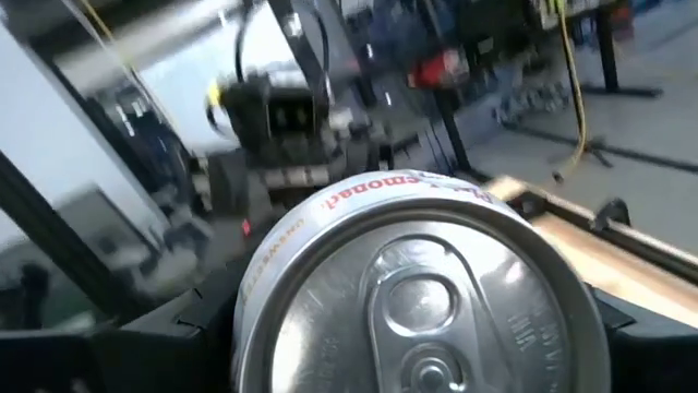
which is deeper the spot at pixel <86, 108> or the spot at pixel <630, 198>
a. the spot at pixel <86, 108> b. the spot at pixel <630, 198>
Answer: a.
Under 7 m from the camera, the spot at pixel <159, 31>?
a. No b. Yes
Answer: b.
How do the spot at pixel <266, 313> and the spot at pixel <195, 263> compare, which is closer to the camera?
a. the spot at pixel <195, 263> b. the spot at pixel <266, 313>
Answer: b.
Which is the more faraway one, the spot at pixel <444, 229> or the spot at pixel <495, 154>?
a. the spot at pixel <444, 229> b. the spot at pixel <495, 154>
Answer: b.
